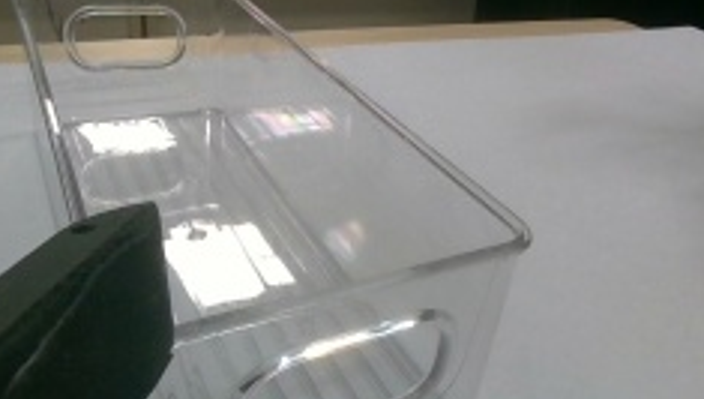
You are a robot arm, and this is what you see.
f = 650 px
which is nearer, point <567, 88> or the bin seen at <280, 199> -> the bin seen at <280, 199>
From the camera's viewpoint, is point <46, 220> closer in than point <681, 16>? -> yes
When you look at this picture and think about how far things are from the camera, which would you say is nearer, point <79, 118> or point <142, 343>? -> point <142, 343>
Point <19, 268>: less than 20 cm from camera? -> yes
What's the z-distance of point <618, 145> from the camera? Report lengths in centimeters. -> approx. 40.0 cm
